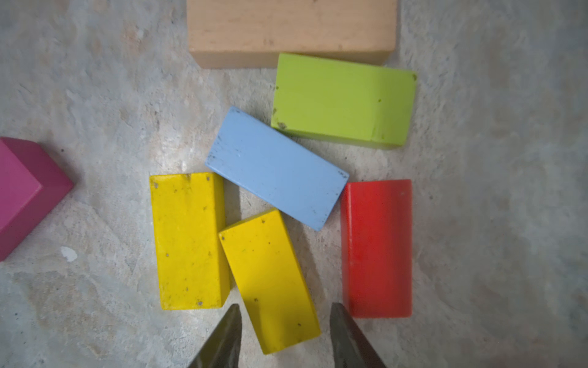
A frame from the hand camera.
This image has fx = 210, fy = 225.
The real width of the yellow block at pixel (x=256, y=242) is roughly three centimetres.
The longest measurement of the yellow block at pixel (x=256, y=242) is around six centimetres.
